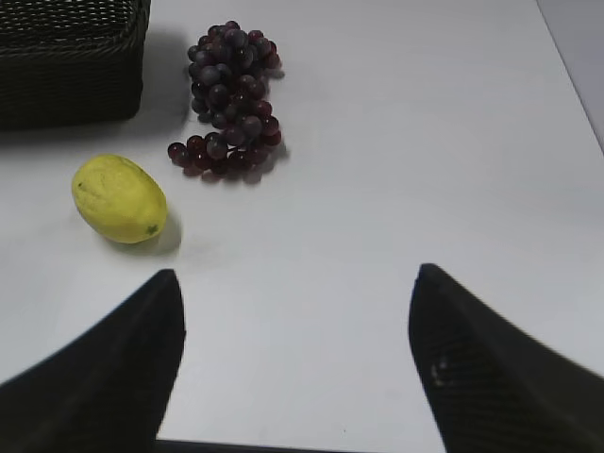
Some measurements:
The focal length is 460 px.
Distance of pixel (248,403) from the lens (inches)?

Approx. 12.7 inches.

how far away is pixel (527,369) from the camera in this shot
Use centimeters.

Approx. 7.6 centimeters.

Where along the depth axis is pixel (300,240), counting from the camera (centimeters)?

Approx. 40.5 centimeters.

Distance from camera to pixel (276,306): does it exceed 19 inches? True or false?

False.

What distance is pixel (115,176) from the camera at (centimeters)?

Approx. 37.0 centimeters.

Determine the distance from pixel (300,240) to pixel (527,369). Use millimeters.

Approx. 332 millimeters.

